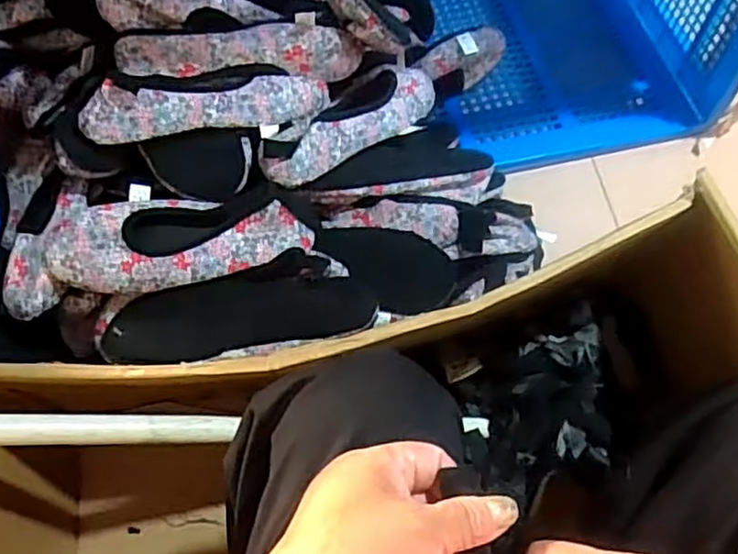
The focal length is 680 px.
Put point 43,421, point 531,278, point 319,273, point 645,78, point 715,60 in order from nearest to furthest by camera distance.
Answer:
point 43,421, point 531,278, point 319,273, point 715,60, point 645,78

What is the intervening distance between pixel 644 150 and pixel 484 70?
267mm

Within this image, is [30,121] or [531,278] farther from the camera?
[30,121]

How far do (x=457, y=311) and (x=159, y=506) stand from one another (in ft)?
1.412

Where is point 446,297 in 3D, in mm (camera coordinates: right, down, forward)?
(81, 22, 723)

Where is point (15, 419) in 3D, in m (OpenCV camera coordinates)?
(-0.286, 0.115, 0.549)

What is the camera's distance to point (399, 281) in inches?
28.93

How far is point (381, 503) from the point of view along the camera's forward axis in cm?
29.4

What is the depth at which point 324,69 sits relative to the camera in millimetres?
756

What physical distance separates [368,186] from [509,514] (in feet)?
1.619

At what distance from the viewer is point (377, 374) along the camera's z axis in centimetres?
40.4

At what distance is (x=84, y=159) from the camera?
706mm

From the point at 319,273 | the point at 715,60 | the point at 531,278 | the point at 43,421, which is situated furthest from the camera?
the point at 715,60

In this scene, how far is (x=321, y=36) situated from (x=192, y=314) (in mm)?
326

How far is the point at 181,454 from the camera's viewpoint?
779 mm

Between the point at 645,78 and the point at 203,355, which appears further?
the point at 645,78

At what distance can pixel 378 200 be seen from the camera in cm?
77.9

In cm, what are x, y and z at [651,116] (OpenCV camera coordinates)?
(43.1, -24.6, 105.2)

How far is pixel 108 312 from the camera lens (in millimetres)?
691

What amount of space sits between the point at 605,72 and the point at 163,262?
0.779 m

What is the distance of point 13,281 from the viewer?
676 mm

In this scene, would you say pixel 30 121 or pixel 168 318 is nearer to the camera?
pixel 168 318

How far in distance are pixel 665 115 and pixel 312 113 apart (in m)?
0.600
